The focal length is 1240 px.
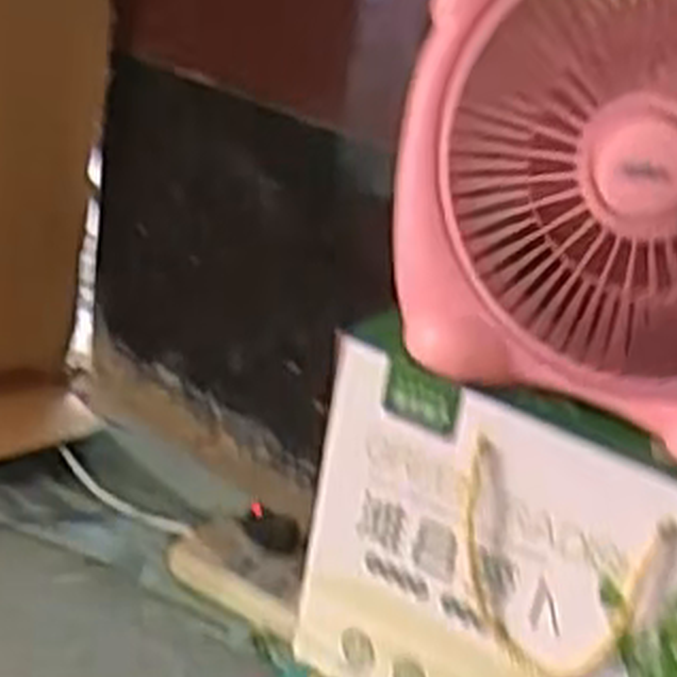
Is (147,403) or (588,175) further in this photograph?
(147,403)

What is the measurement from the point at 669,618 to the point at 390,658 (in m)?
0.221

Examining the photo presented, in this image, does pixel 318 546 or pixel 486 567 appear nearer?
pixel 486 567

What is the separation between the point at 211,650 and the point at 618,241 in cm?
62.4

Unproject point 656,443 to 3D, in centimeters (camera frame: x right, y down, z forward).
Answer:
(19.1, 6.3, 73.8)

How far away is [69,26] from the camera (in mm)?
893

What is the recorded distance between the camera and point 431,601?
845mm

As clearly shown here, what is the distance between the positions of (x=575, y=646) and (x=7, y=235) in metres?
0.743

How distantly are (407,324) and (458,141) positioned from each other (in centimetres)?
12.3

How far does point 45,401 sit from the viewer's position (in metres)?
1.392

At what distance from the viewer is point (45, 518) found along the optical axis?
1.276m

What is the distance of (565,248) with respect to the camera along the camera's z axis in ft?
2.420

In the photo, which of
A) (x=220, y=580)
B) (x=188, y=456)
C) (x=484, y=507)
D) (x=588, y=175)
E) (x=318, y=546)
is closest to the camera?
(x=588, y=175)

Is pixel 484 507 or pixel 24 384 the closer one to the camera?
pixel 484 507

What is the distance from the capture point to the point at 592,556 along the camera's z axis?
0.758 meters

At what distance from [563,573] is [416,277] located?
0.691 ft

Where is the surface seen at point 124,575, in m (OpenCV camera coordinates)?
(-0.210, 0.233, 1.219)

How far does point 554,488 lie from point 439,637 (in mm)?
146

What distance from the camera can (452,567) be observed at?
829 millimetres

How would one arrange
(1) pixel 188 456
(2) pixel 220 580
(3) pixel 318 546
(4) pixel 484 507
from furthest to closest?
(1) pixel 188 456
(2) pixel 220 580
(3) pixel 318 546
(4) pixel 484 507

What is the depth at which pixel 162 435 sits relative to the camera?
140.2cm

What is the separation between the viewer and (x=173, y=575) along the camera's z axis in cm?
120.7

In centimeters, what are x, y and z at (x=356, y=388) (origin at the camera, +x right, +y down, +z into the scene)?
(1.2, 3.3, 82.4)
